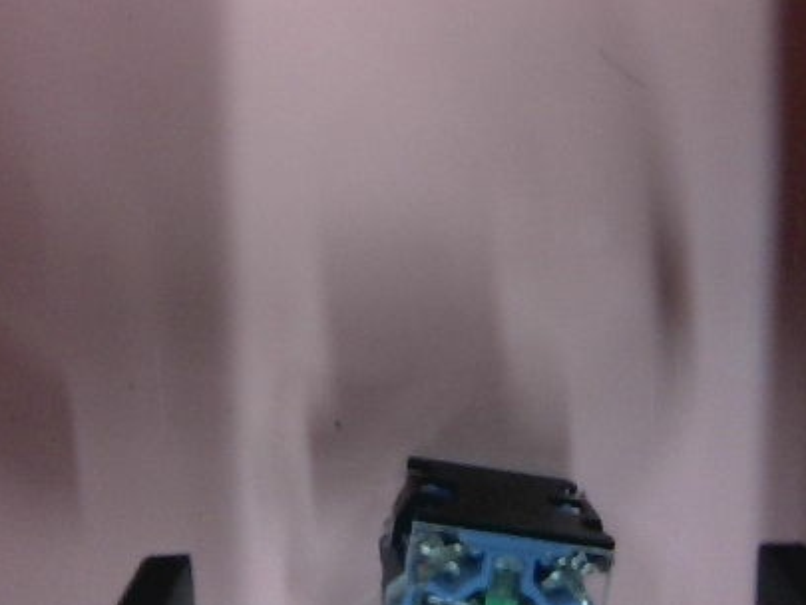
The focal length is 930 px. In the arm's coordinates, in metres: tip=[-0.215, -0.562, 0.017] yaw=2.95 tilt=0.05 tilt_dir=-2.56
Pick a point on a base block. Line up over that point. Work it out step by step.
Base block: at (496, 596)
Spot straight below the gripper: (468, 568)
Gap right in the image ~ 0.003 m
Gap up in the image ~ 0.002 m
Image right, in the arm's axes = (cos(yaw), sin(yaw)) = (cos(2.95), sin(2.95)) = (-0.982, 0.190)
Image up, in the arm's axes = (-sin(yaw), cos(yaw)) = (-0.190, -0.982)
Move = gap right * image right + gap up * image up = 0.003 * (-0.982, 0.190) + 0.002 * (-0.190, -0.982) = (-0.003, -0.001) m
Target = tip + move = (-0.215, -0.562) + (-0.003, -0.001) = (-0.218, -0.563) m
Distance to move = sqrt((-0.003)**2 + (-0.001)**2) = 0.003 m
Lined up before moving (within 0.02 m)? 0.003 < 0.02, so yes
